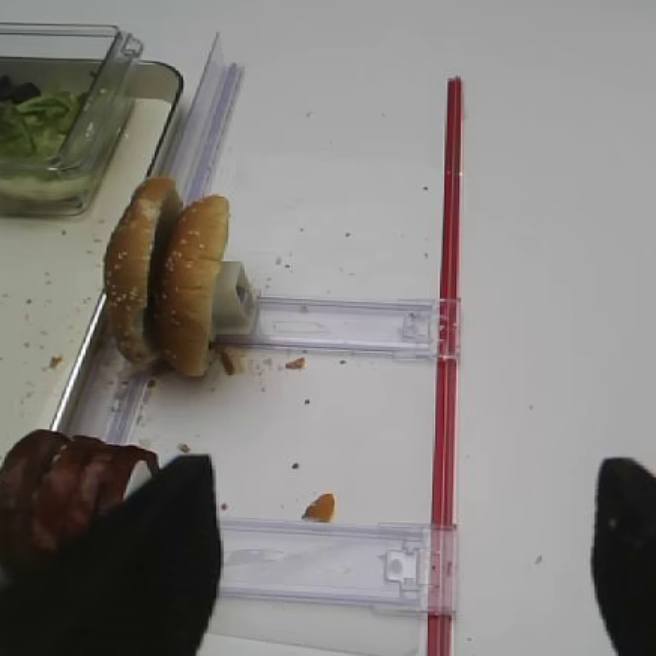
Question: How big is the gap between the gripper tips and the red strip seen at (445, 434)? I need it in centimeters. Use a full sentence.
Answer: The distance separating the red strip seen at (445, 434) from the fingertips is 25.7 centimeters.

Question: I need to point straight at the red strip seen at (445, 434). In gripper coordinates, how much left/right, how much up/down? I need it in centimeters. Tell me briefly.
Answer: It's 2.1 centimeters to the right and 12.2 centimeters down.

